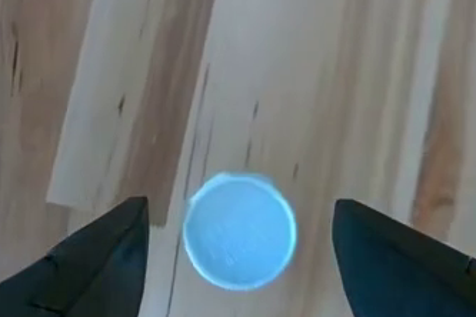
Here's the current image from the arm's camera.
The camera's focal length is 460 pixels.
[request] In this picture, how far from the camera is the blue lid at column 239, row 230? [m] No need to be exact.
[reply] 0.11 m.
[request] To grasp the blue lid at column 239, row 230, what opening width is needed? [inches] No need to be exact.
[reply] 1 in.
